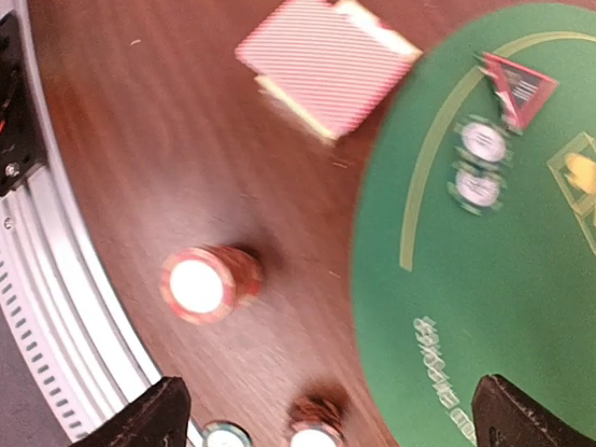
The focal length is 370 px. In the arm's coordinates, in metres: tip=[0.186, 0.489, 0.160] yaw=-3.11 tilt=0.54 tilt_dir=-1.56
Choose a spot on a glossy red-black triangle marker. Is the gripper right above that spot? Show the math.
Glossy red-black triangle marker: at (525, 89)
Spot straight below the gripper: (327, 318)
Offset right in the picture ≈ 0.152 m
Offset up in the picture ≈ 0.160 m
Picture right, in the arm's axes = (cos(yaw), sin(yaw)) = (cos(-3.11), sin(-3.11)) = (-1.000, -0.032)
Picture up, in the arm's axes = (-sin(yaw), cos(yaw)) = (0.032, -1.000)
Move = offset right · picture right + offset up · picture up = 0.152 · (-1.000, -0.032) + 0.160 · (0.032, -1.000) = (-0.147, -0.165) m
New position = tip + move = (0.186, 0.489) + (-0.147, -0.165) = (0.039, 0.324) m
Distance to move = √((-0.147)² + (-0.165)²) = 0.221 m
Lined up (within 0.02 m)? 0.221 ≥ 0.02, so no
